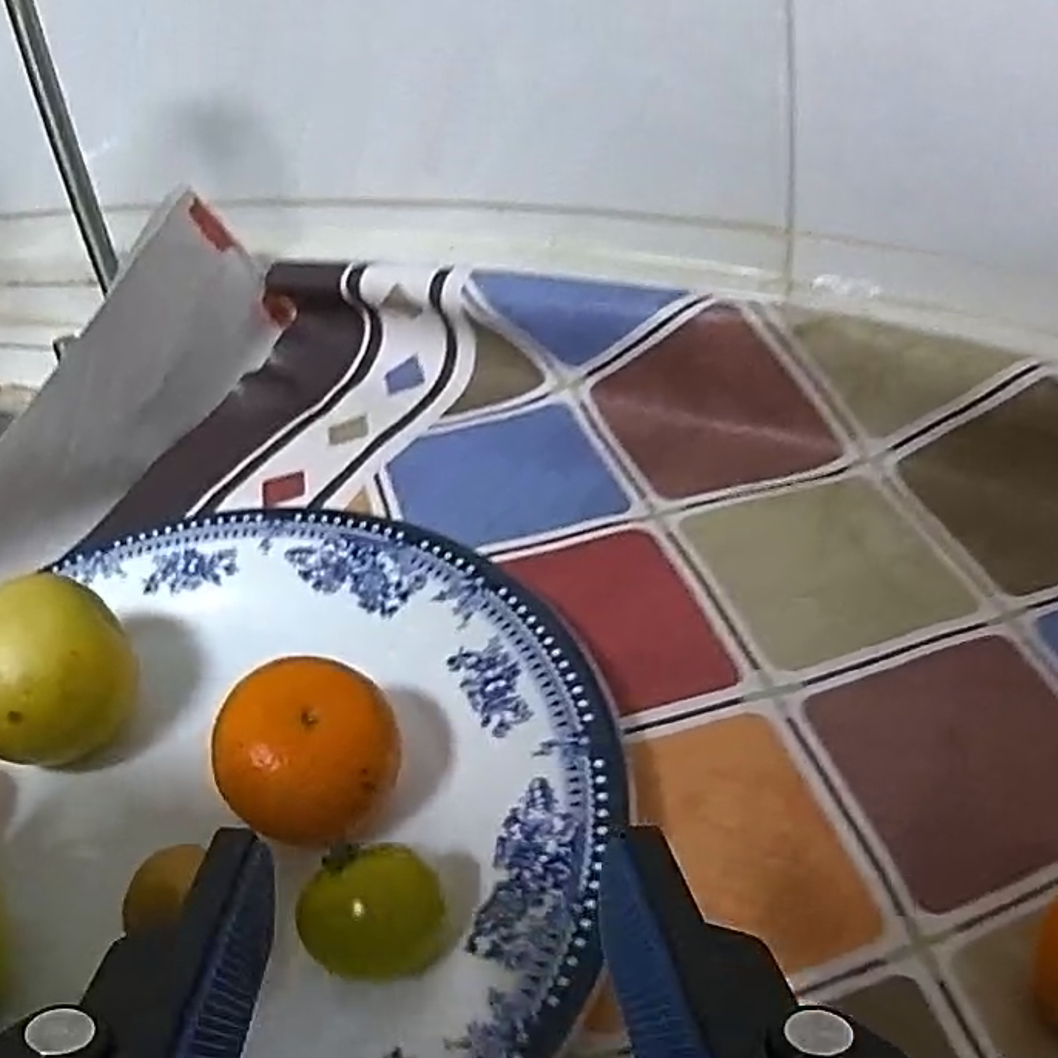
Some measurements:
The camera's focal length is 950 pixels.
Q1. Which way, right or left in the image, would the yellow fruit seen at 40,665 be shoved if the orange seen at 307,748 were pushed straight into it?
A1. left

Q2. Which direction, right or left in the image, do you nudge the yellow fruit seen at 40,665 to move it nearer the orange seen at 307,748?
A2. right

Q3. If the image were rotated by four quarter turns, would the green fruit seen at 366,916 sit on the right or left?
A3. left

